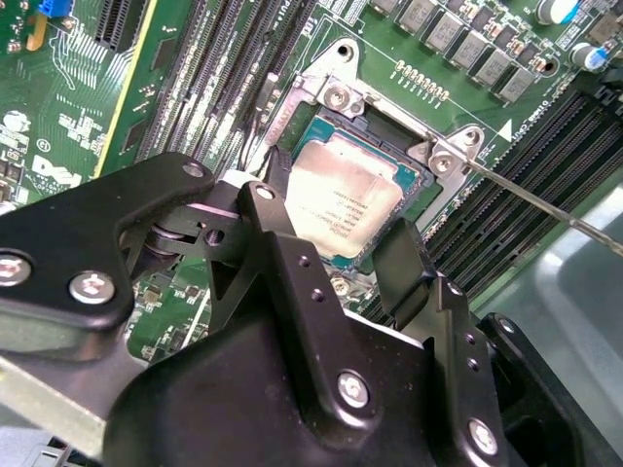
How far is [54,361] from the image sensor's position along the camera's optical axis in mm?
60

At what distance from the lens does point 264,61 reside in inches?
5.13

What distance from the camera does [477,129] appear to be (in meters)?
0.14

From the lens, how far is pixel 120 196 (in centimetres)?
8.6

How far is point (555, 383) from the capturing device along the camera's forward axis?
0.341ft

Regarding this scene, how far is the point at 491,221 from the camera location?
16.0cm

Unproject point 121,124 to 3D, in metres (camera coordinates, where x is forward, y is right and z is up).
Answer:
(0.114, -0.056, 0.032)

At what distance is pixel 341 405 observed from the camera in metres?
0.06

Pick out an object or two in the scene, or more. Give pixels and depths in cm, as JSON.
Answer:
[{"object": "black square socket", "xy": [366, 137], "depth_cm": 14.2}]

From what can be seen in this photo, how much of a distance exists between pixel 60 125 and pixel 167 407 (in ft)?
0.44

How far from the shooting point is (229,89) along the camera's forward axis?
0.14 m

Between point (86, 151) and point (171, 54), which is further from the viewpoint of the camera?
point (86, 151)

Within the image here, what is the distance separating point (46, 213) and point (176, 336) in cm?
14.7

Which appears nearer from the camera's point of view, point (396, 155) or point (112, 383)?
point (112, 383)

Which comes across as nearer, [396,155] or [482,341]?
[482,341]

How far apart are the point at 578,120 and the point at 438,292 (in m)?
0.09

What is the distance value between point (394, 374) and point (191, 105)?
0.365 feet

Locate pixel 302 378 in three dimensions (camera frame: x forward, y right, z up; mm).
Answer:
(66, -1, -26)
